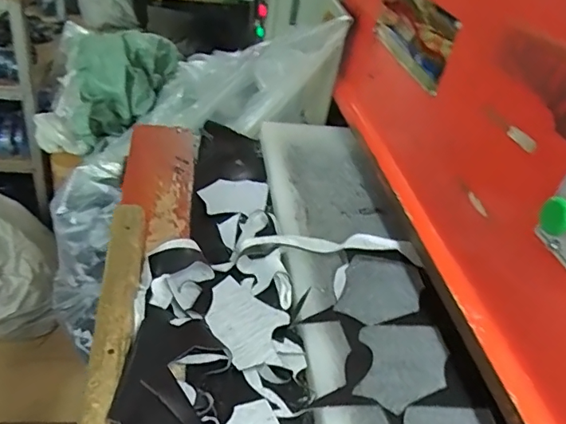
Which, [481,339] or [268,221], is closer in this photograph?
[481,339]

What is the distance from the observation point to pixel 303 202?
0.798 meters

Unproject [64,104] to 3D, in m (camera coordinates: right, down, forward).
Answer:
(-0.755, -0.370, 1.716)

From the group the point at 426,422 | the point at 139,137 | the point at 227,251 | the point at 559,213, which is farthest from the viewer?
the point at 139,137

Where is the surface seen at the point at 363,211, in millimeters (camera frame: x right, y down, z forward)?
(130, -1, 801)

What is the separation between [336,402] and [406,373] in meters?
0.094

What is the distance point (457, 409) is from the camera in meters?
0.537

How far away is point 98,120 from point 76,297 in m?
0.564

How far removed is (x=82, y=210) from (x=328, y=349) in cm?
73.0

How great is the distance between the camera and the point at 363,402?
528mm

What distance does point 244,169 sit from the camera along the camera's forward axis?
0.917 m

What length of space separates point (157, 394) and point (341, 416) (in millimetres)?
187

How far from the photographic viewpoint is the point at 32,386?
1.555m

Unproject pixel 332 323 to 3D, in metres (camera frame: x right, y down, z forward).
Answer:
(0.061, 0.136, 0.606)

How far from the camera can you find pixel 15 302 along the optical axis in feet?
5.174

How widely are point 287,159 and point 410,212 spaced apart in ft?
0.931

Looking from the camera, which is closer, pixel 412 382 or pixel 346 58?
pixel 412 382

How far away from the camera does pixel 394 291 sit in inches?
26.04

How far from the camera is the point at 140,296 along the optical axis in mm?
587

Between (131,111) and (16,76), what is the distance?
1.317 feet

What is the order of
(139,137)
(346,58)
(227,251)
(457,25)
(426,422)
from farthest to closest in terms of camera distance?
(346,58), (139,137), (227,251), (457,25), (426,422)

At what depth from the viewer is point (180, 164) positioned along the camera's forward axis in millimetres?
858

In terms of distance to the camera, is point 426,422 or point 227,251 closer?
point 426,422
